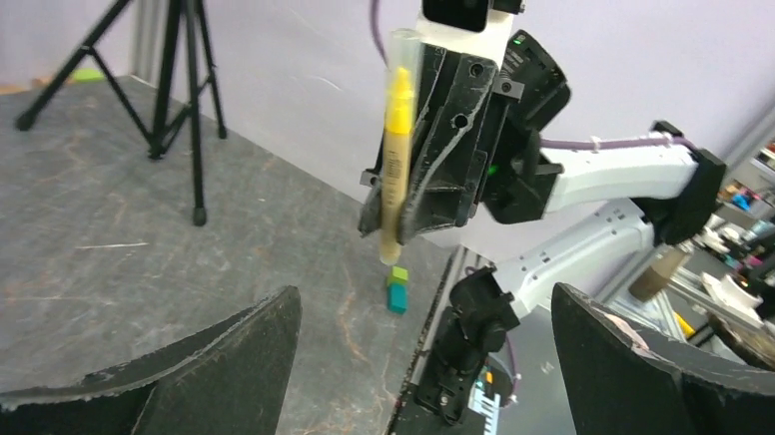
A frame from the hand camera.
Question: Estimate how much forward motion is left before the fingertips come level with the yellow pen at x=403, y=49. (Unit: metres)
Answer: 0.078m.

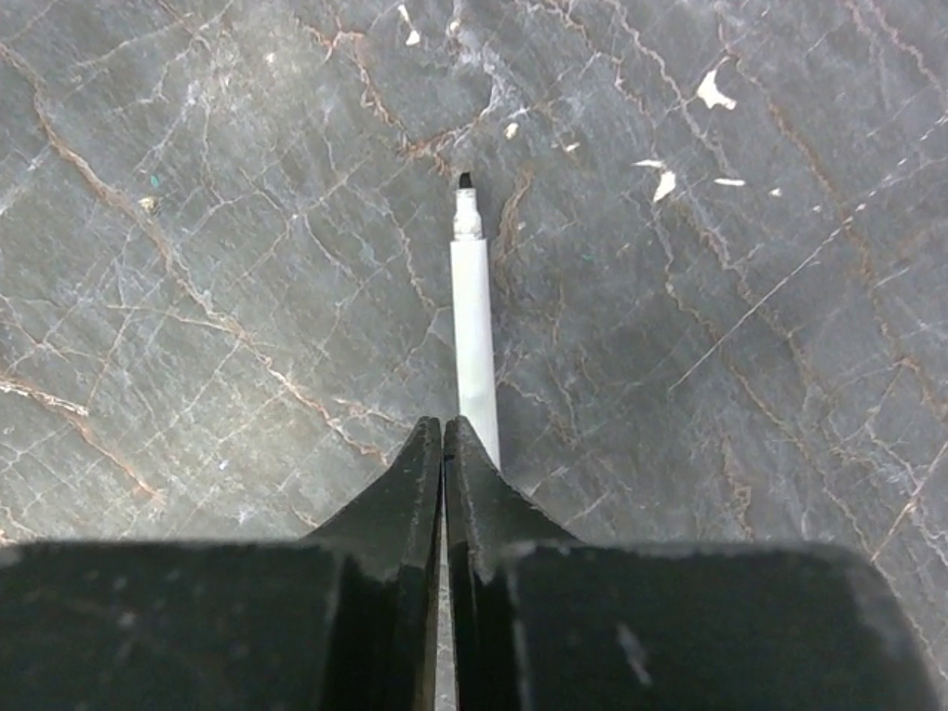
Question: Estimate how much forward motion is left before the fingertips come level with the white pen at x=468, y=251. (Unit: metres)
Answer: 0.039m.

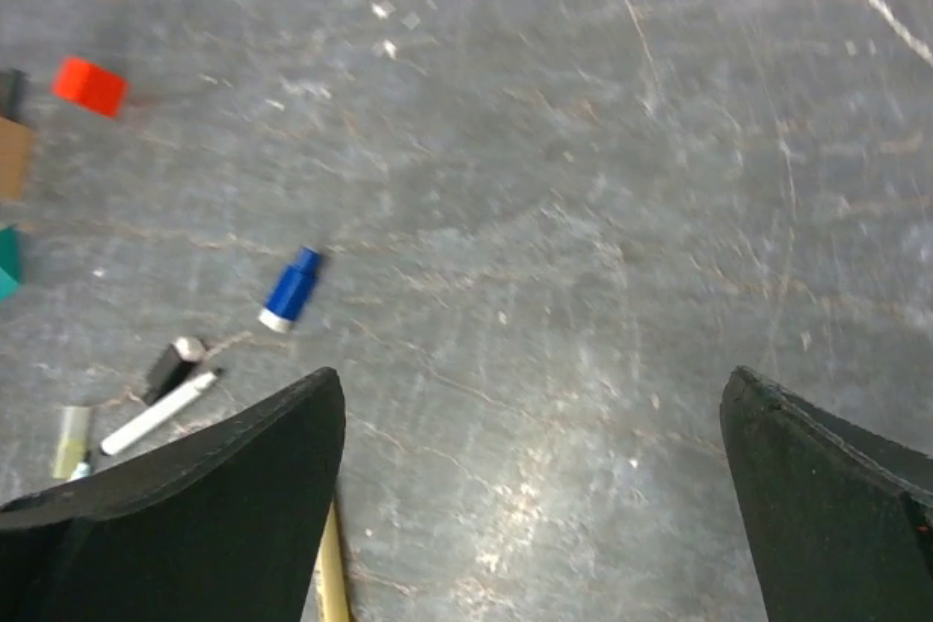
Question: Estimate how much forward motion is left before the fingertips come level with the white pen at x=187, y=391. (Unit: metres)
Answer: 0.090m.

